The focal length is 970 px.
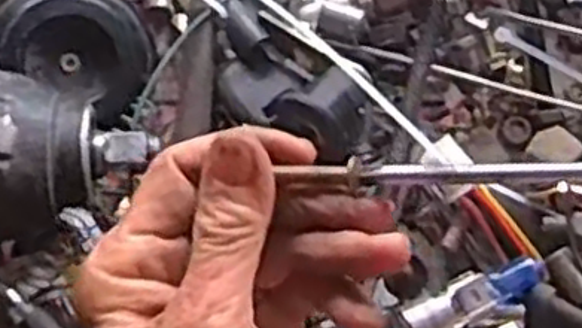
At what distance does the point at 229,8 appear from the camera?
39.5 cm

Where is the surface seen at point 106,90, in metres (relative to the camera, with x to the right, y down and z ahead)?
(-0.074, -0.030, 0.399)

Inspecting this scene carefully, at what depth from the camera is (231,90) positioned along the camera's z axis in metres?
0.39

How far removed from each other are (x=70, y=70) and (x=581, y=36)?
207mm

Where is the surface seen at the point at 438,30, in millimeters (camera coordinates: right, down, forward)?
(60, -54, 391)

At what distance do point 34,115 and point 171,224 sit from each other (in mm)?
71

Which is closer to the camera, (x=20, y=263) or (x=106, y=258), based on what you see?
(x=106, y=258)

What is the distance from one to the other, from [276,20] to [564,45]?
0.12 metres

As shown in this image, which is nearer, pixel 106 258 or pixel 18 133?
pixel 106 258

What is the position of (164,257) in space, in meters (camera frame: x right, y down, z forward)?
(-0.038, 0.028, 0.305)

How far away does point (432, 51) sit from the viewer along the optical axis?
15.61 inches

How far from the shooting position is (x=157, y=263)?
30.5 centimetres

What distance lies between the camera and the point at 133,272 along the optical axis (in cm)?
30.2

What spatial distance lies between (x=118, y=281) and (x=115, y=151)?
7.2 cm

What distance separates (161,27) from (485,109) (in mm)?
143

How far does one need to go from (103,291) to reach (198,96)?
0.12m

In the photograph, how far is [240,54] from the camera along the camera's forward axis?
1.318 ft

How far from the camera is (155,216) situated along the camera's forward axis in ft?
1.01

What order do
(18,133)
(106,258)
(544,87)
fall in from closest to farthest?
(106,258), (18,133), (544,87)

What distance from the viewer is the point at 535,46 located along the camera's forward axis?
39.2cm

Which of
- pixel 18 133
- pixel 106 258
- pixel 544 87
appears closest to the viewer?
pixel 106 258

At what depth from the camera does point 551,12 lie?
1.304 ft
